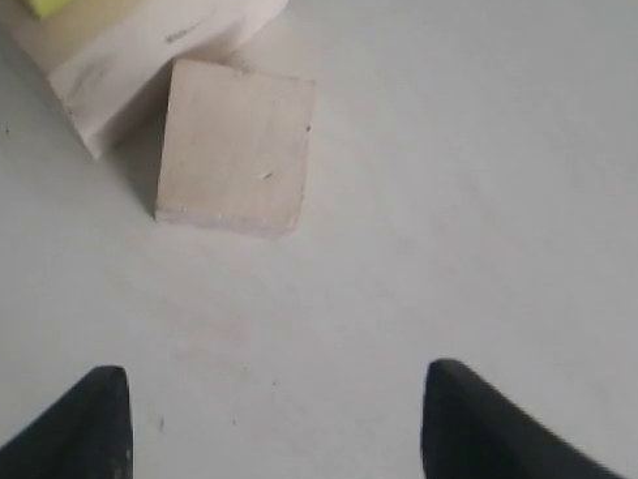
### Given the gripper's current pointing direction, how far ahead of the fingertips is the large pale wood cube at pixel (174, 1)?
The large pale wood cube at pixel (174, 1) is 0.047 m ahead.

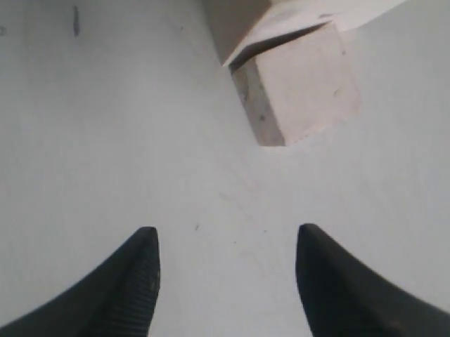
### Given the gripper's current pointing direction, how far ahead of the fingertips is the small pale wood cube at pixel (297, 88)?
The small pale wood cube at pixel (297, 88) is 0.044 m ahead.

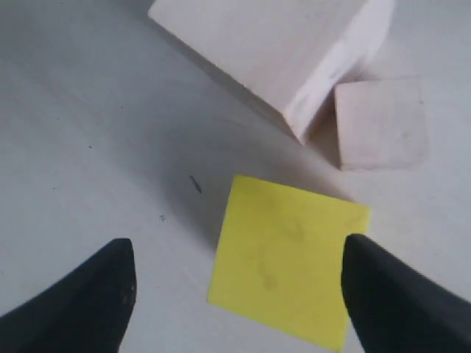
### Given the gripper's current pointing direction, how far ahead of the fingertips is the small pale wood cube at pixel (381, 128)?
The small pale wood cube at pixel (381, 128) is 0.064 m ahead.

